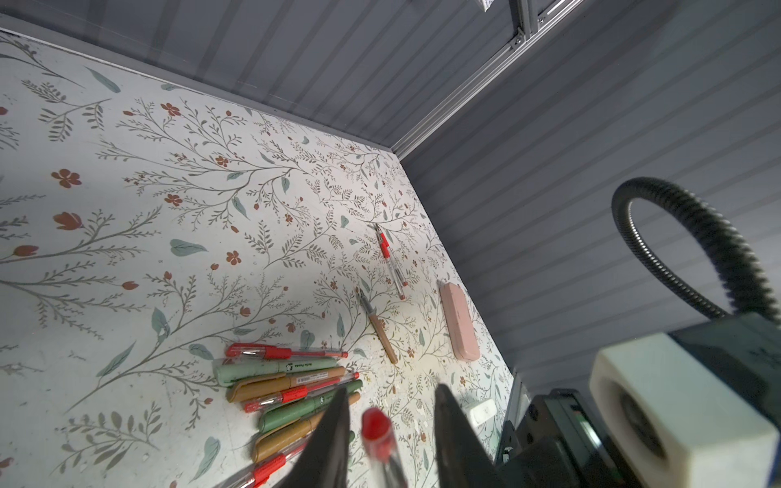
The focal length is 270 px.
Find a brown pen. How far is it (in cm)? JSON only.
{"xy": [256, 387], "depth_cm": 25.9}
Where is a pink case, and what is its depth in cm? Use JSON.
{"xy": [451, 293], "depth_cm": 64.1}
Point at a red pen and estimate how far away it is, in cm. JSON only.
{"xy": [248, 349], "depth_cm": 27.3}
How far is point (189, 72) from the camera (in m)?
0.399
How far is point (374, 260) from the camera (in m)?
0.518
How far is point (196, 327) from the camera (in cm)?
25.5
